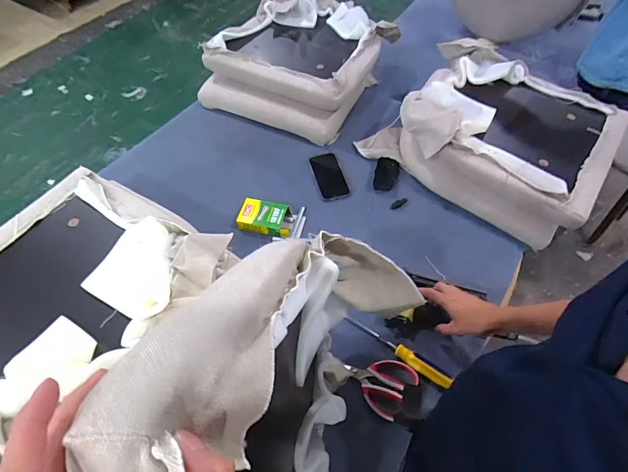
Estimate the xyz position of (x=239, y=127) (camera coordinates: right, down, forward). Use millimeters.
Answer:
(-224, -327, 1093)

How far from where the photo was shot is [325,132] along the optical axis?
3.358 feet

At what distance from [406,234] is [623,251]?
4.653 ft

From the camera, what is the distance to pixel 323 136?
3.396 ft

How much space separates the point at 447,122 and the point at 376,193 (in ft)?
0.764

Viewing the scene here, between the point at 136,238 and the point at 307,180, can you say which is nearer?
the point at 136,238

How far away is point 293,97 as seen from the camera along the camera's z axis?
1.014 m

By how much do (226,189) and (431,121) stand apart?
544 mm

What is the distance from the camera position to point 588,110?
0.903 metres

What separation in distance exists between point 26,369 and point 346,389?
518 mm

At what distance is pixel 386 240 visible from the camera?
34.09 inches

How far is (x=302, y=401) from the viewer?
587 millimetres

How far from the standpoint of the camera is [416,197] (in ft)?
3.002

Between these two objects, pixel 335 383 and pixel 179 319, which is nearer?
pixel 179 319

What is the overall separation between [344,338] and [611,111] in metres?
0.867

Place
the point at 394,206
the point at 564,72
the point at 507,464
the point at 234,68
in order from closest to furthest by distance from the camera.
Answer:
the point at 507,464, the point at 394,206, the point at 234,68, the point at 564,72

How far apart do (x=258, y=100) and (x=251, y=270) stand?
85.7 centimetres

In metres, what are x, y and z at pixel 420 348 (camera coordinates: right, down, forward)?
(0.213, 0.223, 0.719)

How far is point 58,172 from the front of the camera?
2.180 m

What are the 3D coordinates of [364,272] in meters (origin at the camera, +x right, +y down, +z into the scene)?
(0.077, 0.056, 0.558)

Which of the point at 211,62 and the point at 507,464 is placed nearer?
the point at 507,464

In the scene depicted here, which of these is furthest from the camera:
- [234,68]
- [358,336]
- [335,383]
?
[234,68]

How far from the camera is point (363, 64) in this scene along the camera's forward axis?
1.040 metres
